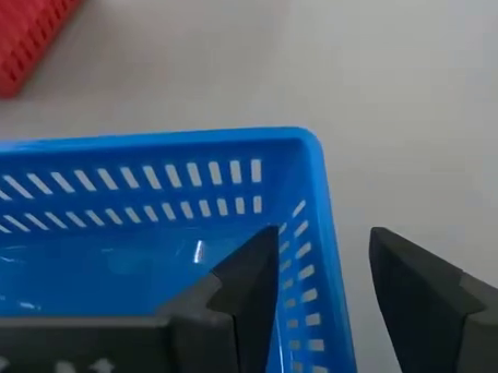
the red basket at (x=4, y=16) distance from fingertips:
19.4 cm.
